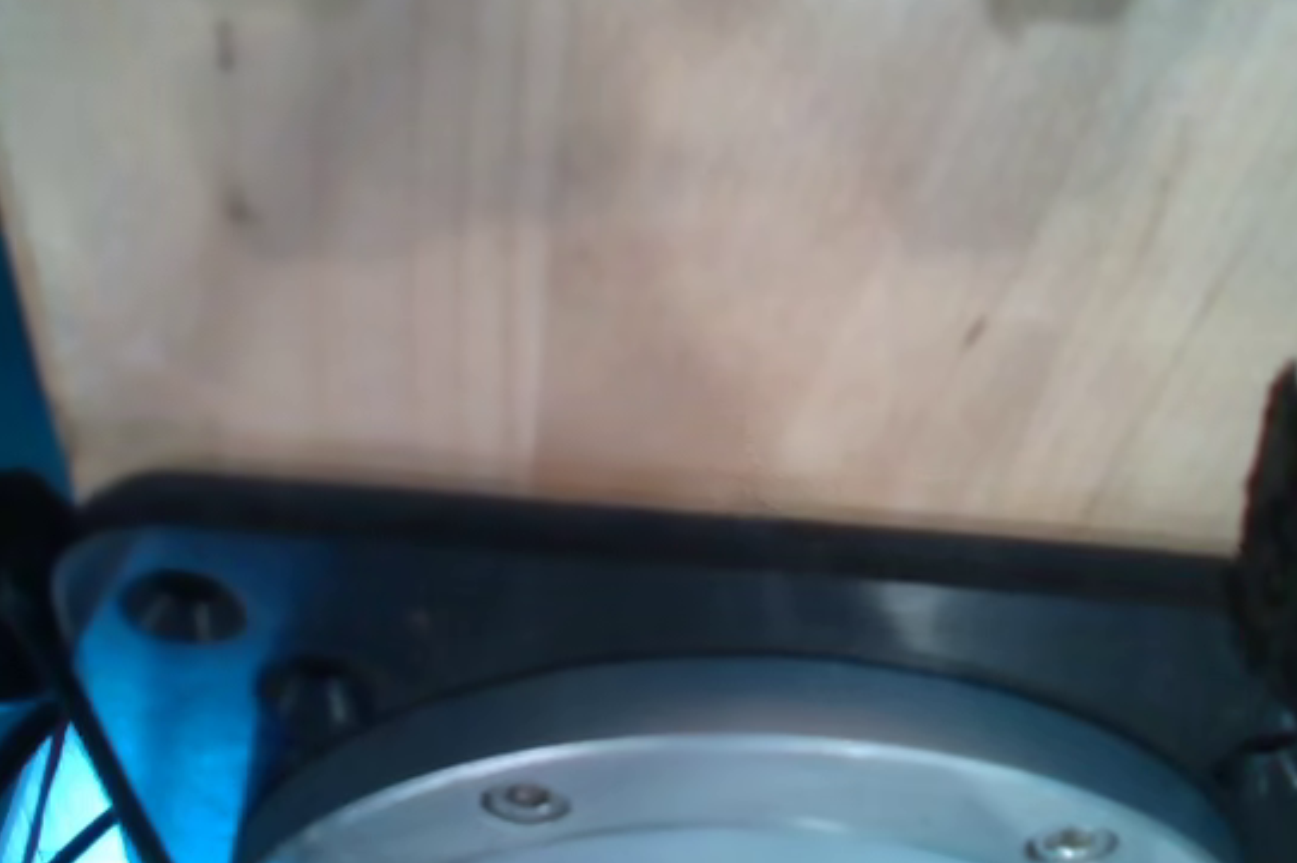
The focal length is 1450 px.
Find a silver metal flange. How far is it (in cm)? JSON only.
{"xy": [763, 794], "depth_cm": 13.9}
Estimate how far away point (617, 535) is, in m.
0.130
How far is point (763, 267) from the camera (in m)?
0.111
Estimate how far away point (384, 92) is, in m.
0.102
